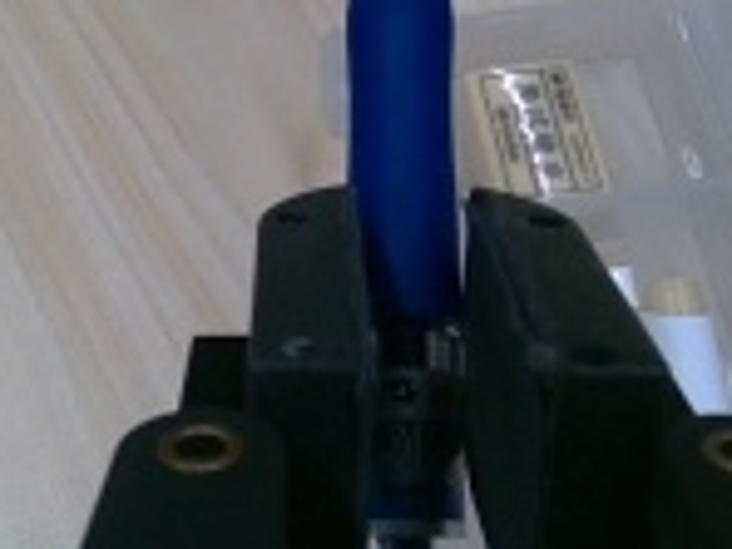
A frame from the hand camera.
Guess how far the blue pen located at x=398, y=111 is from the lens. 9 cm
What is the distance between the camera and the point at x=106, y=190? 21 cm
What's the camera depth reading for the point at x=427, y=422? 9 cm
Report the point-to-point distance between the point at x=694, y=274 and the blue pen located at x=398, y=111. 13 cm
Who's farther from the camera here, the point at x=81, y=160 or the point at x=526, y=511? the point at x=81, y=160
